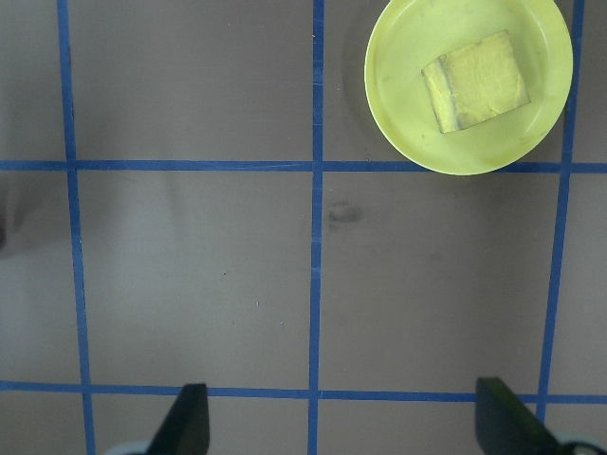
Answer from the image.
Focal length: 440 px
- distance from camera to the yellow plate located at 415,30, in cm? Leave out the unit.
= 39.8
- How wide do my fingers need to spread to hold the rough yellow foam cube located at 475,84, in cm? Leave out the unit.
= 7.4
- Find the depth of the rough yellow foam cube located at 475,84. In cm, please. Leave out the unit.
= 34.7
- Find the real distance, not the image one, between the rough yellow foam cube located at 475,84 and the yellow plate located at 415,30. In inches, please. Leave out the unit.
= 3.6
